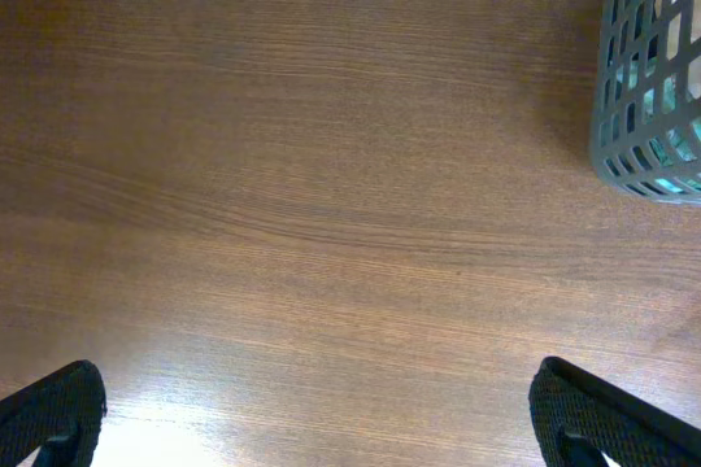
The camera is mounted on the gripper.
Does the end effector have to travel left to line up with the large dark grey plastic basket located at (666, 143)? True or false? False.
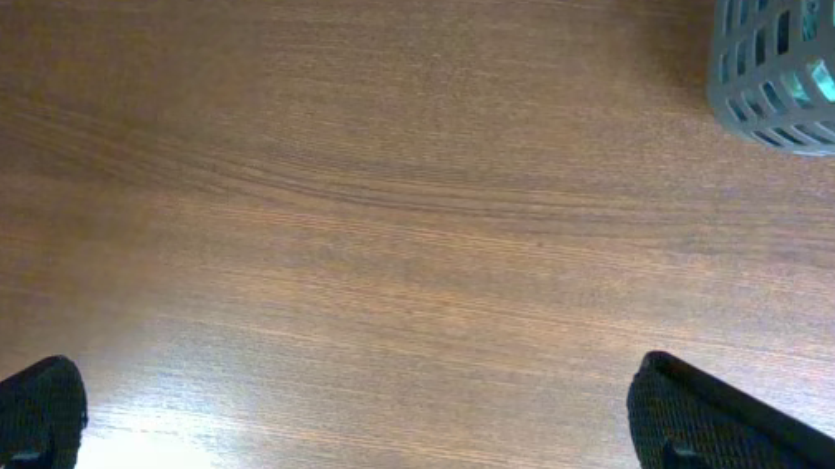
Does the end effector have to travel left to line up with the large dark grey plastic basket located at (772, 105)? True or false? False.
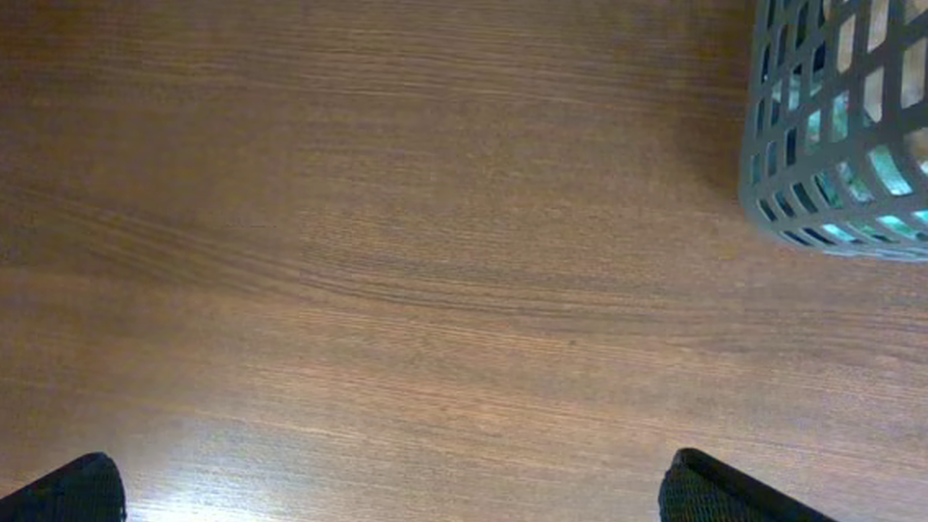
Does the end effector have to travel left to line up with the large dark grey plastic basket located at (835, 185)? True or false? False.
